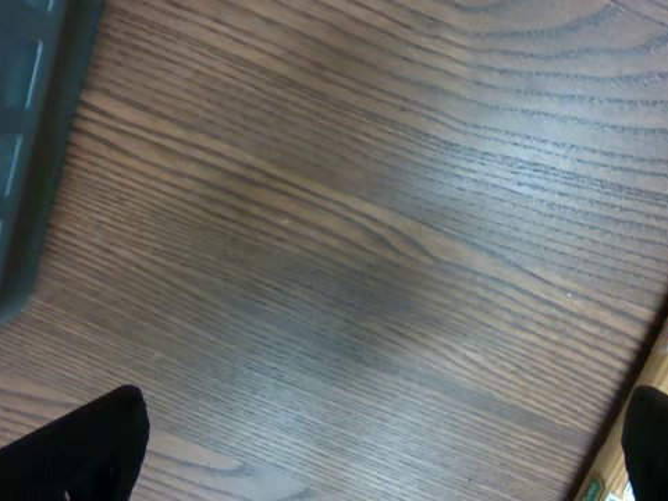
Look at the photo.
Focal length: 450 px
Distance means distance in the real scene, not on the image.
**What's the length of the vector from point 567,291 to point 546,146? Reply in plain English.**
Between point 567,291 and point 546,146, the distance is 0.072 m.

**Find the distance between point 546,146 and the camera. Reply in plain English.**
The camera is separated from point 546,146 by 0.202 m.

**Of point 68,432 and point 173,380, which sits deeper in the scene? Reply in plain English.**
In terms of distance to the camera, between point 68,432 and point 173,380 the larger belongs to point 173,380.

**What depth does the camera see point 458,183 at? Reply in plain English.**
The estimated depth of point 458,183 from the camera is 0.211 m.

